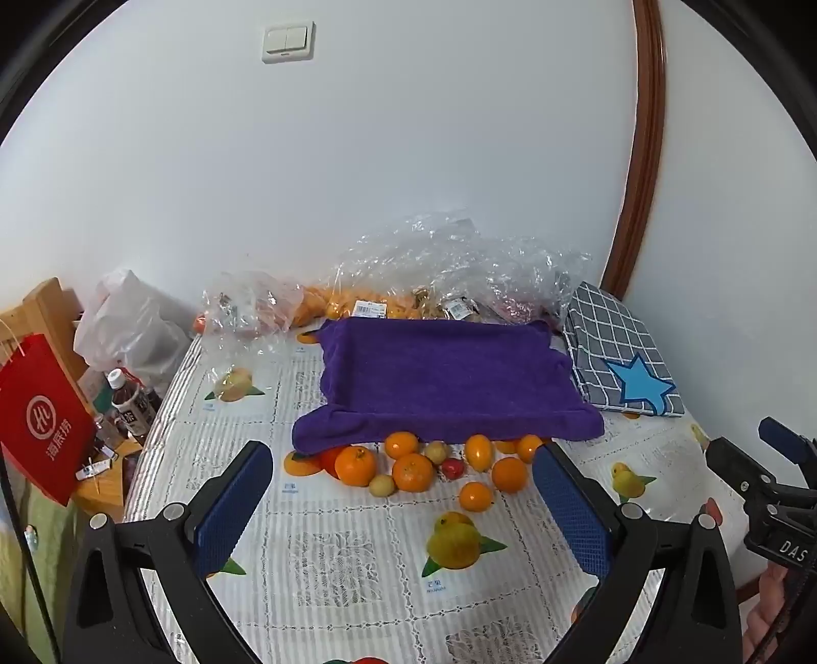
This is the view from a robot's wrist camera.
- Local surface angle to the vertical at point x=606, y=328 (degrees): 68
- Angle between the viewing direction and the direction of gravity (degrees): 57
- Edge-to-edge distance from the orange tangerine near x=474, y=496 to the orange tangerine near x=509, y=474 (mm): 18
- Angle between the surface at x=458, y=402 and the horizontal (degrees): 1
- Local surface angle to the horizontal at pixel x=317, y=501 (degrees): 0
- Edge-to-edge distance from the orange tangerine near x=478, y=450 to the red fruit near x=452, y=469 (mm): 12
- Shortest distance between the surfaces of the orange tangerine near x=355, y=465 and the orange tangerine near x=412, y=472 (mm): 16
